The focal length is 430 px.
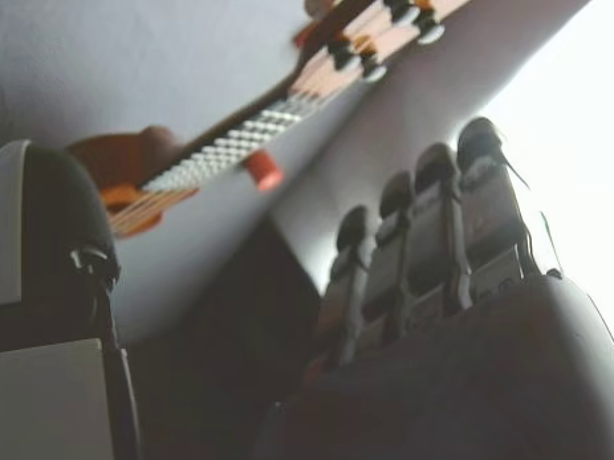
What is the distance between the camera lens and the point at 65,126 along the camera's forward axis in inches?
11.53

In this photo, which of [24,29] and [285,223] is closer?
[24,29]

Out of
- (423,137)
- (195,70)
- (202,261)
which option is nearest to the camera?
(195,70)

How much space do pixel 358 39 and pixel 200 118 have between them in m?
0.22

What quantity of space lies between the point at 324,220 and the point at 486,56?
253 millimetres

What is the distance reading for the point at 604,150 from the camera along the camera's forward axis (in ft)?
1.26

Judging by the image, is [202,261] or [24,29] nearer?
[24,29]

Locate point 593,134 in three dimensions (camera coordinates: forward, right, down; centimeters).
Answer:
(38.6, 26.5, -8.9)

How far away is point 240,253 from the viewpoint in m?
0.67

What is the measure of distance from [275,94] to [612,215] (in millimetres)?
370

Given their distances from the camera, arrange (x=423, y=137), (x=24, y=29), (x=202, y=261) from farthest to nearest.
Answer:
(x=202, y=261) → (x=423, y=137) → (x=24, y=29)

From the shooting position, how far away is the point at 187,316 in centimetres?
76.1

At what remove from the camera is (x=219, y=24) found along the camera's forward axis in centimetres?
29.7

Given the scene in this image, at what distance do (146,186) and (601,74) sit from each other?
0.39 m

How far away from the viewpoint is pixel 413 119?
455mm

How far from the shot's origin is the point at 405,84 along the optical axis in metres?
0.46

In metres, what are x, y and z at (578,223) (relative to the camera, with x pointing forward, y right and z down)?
(0.417, 0.275, -0.007)

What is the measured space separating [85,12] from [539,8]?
0.36m

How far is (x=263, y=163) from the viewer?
0.45m

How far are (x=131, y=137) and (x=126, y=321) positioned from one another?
0.43m

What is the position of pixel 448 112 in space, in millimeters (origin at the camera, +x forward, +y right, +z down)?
(432, 142, -118)

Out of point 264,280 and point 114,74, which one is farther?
point 264,280

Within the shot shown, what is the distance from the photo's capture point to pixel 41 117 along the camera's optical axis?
0.908 ft
